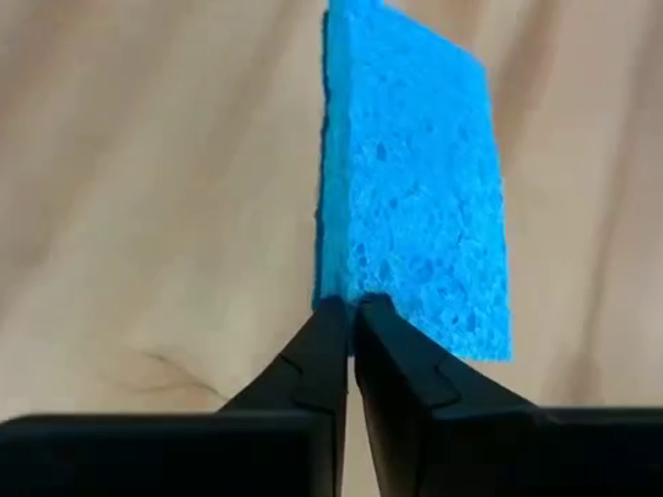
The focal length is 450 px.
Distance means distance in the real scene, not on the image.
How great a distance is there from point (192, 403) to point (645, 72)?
280 mm

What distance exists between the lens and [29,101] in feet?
0.619

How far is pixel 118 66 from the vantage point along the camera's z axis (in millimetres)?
198

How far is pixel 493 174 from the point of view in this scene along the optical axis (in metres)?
0.145

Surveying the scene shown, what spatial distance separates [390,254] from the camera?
4.79 inches

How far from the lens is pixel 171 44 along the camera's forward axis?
20.5cm

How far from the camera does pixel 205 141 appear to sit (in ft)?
0.648

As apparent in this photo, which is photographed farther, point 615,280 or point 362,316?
point 615,280

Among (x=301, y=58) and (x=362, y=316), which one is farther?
(x=301, y=58)

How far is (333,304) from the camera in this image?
0.100 metres

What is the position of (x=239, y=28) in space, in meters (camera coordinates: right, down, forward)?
(-0.044, -0.106, 0.212)

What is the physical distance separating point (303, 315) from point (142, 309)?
6.5 cm

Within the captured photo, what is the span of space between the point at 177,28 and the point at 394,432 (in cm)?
20.6

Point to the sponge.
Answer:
(358,293)

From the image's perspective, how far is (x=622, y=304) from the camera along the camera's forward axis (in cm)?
21.3

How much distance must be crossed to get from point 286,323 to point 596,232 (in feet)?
0.504

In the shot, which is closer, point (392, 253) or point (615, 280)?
point (392, 253)

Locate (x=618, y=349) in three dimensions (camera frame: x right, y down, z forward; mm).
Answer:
(130, 46, 208)
